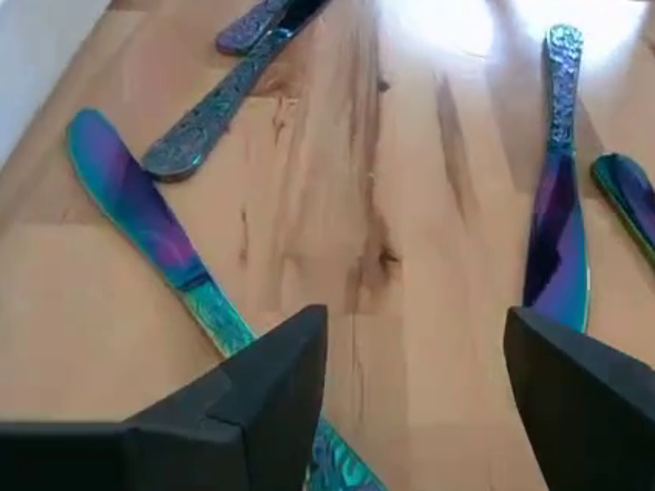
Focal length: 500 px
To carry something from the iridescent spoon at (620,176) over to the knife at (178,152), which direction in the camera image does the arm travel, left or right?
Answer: left
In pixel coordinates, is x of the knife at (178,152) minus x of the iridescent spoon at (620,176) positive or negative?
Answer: negative
